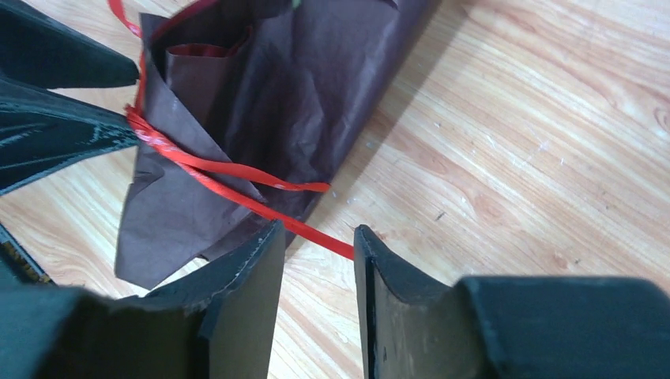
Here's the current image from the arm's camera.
Query: Estimate the distance between the camera and the point at [558, 103]. I need it in centimetres. A rough figure will do. Just the number.
Result: 20
Query: What distance separates the point at [558, 103] from the point at [325, 355]? I need it in centimetres. A rough figure will do. Just the number.
Result: 22
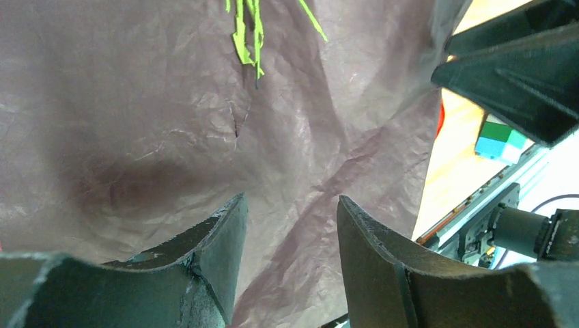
Query: Estimate the distance between the camera and the point at [366, 314]. I need it in centimetres. A rough figure will do. Just the number.
Result: 9
Query: What distance separates the point at [245, 178] from the point at [216, 164]? I need it in centimetres. A rough figure will do. Just the number.
Result: 2
